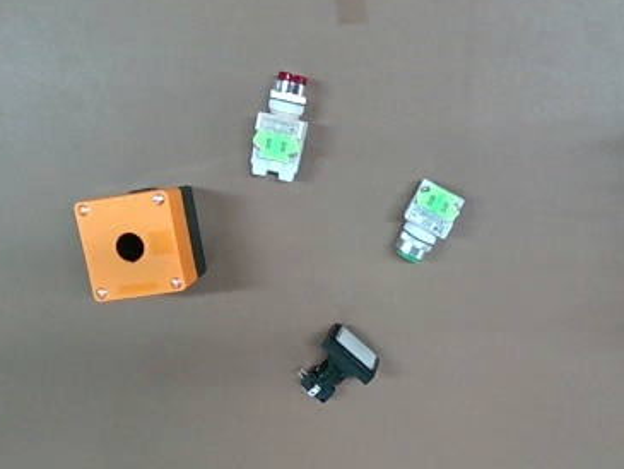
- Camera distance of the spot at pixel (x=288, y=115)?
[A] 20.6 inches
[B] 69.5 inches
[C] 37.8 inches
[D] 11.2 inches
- A
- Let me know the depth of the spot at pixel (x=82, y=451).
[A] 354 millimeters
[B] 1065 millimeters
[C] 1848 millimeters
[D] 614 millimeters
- D
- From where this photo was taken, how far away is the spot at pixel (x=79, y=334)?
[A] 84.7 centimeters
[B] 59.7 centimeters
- B
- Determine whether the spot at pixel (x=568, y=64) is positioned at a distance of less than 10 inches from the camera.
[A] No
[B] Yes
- A
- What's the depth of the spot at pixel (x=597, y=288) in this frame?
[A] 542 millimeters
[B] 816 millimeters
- A
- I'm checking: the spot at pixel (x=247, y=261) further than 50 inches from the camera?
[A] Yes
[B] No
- B
